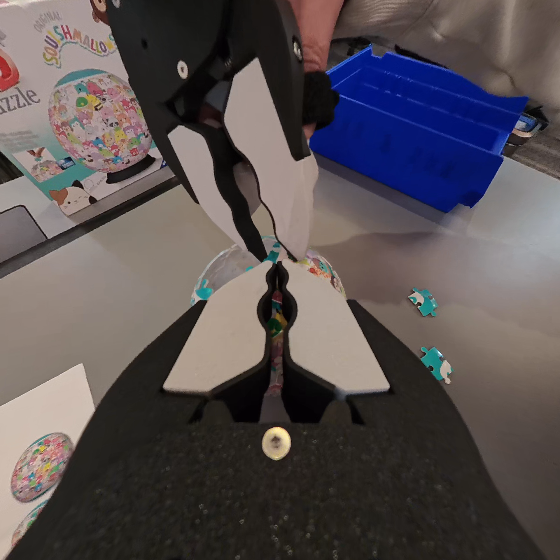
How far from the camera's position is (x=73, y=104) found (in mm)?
271

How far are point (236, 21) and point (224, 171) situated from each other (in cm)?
6.1

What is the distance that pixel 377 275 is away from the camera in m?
0.310

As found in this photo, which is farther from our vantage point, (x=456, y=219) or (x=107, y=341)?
(x=456, y=219)

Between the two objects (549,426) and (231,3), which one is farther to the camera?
(549,426)

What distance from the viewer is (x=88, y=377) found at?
0.235m

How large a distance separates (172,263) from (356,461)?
1.008 feet

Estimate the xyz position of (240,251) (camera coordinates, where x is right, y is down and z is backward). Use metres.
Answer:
(-0.031, -0.022, -0.186)

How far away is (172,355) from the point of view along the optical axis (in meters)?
0.072

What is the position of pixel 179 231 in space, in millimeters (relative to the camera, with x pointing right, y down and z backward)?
(-142, -69, -332)

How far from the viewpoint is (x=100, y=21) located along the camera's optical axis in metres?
0.249

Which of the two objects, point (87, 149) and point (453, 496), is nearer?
point (453, 496)

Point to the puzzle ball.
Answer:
[324, 272]

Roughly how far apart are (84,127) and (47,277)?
190 mm

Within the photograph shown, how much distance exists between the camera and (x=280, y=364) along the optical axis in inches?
5.72

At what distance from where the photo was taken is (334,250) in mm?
327

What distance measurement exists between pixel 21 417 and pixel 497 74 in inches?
18.48

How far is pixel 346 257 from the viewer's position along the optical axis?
0.322 m
